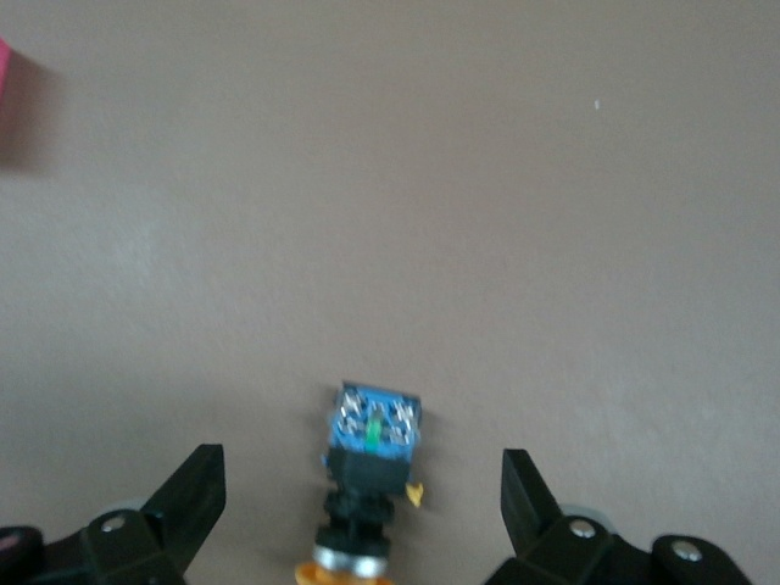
In the pointing direction, the distance still to close between the jaws and the button at 369,471 is 0.011 metres.
